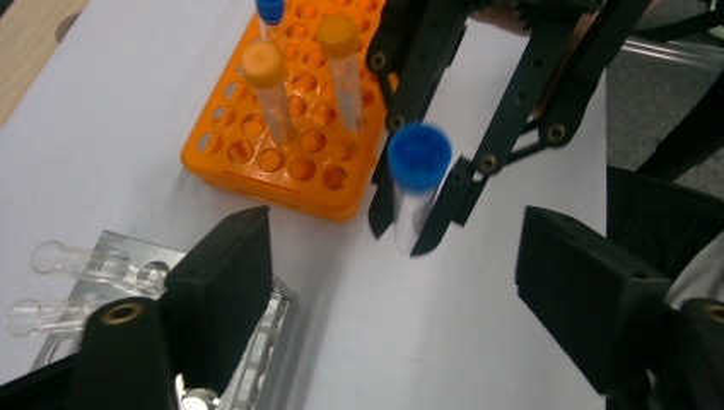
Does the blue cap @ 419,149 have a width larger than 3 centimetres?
no
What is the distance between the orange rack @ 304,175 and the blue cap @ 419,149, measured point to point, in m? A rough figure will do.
0.17 metres
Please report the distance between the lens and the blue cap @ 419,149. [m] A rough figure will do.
0.10 metres
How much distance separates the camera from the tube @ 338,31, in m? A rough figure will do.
0.18 metres
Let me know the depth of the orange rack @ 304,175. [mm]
253 millimetres
